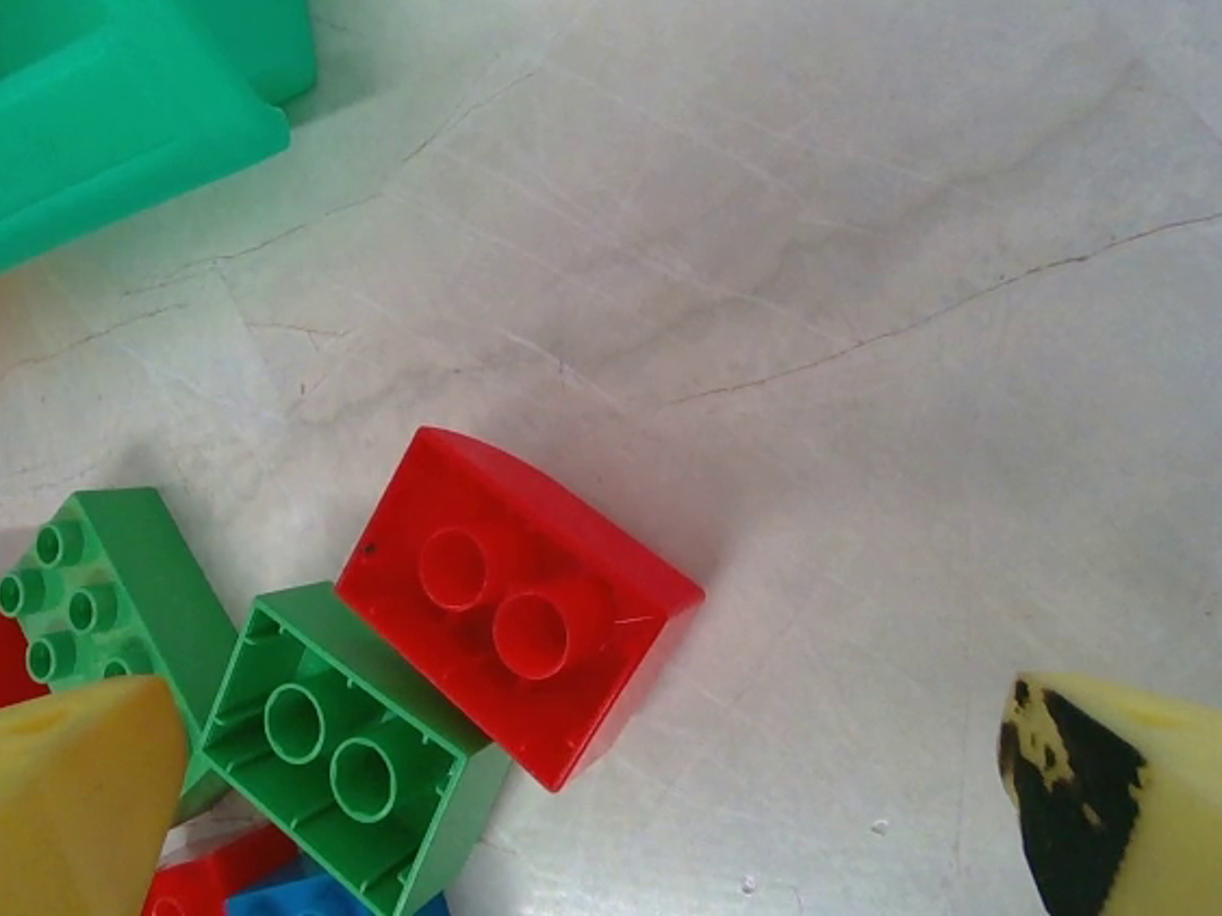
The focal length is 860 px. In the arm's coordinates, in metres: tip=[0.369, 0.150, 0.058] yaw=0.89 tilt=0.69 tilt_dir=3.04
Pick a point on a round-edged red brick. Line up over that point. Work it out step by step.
Round-edged red brick: pixel (522, 604)
Spot straight below the gripper: (704, 648)
Error right in the image ≈ -0.023 m
Error up in the image ≈ 0.009 m
Image right, in the arm's axes = (cos(yaw), sin(yaw)) = (cos(0.89), sin(0.89)) = (0.629, 0.777)
Image up, in the arm's axes = (-sin(yaw), cos(yaw)) = (-0.777, 0.629)
Move = error right * image right + error up * image up = -0.023 * (0.629, 0.777) + 0.009 * (-0.777, 0.629) = (-0.021, -0.012) m
New position = tip + move = (0.369, 0.150) + (-0.021, -0.012) = (0.348, 0.138) m
Length of the move = sqrt((-0.021)^2 + (-0.012)^2) = 0.024 m
Lined up already (within 0.02 m)? 0.024 >= 0.02, so no
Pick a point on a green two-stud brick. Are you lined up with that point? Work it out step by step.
Green two-stud brick: pixel (337, 741)
Spot straight below the gripper: (704, 648)
Error right in the image ≈ -0.057 m
Error up in the image ≈ -0.015 m
Image right, in the arm's axes = (cos(yaw), sin(yaw)) = (cos(0.89), sin(0.89)) = (0.629, 0.777)
Image up, in the arm's axes = (-sin(yaw), cos(yaw)) = (-0.777, 0.629)
Move = error right * image right + error up * image up = -0.057 * (0.629, 0.777) + (-0.015) * (-0.777, 0.629) = (-0.024, -0.054) m
New position = tip + move = (0.369, 0.150) + (-0.024, -0.054) = (0.345, 0.096) m
Length of the move = sqrt((-0.024)^2 + (-0.054)^2) = 0.059 m
Lined up (within 0.02 m)? 0.059 >= 0.02, so no
